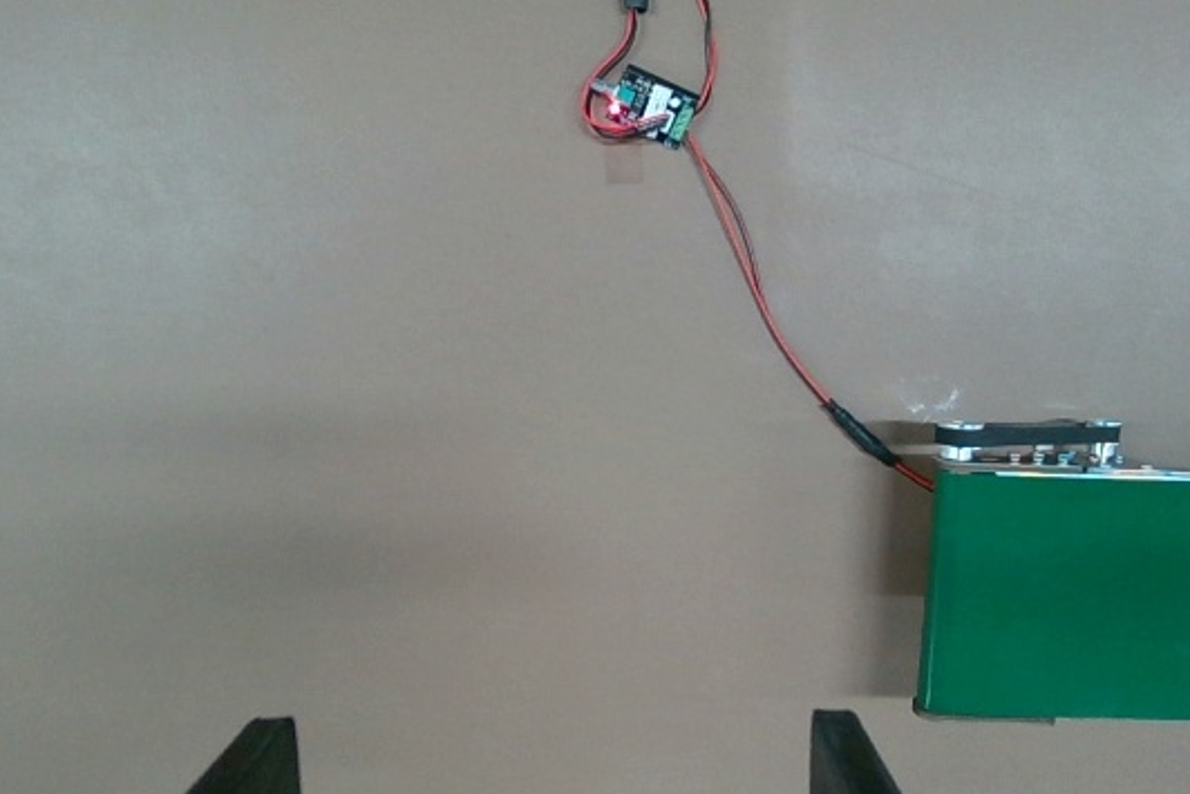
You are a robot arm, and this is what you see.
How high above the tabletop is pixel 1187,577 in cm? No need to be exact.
about 7 centimeters
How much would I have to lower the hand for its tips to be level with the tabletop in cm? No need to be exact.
about 40 centimeters
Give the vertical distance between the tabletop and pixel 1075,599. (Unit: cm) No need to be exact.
about 7 centimeters
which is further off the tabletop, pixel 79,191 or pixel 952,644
pixel 952,644
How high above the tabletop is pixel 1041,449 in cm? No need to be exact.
about 5 centimeters
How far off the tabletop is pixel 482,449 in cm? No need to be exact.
about 0 centimeters
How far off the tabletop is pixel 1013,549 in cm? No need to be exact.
about 7 centimeters
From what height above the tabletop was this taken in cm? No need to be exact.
about 56 centimeters
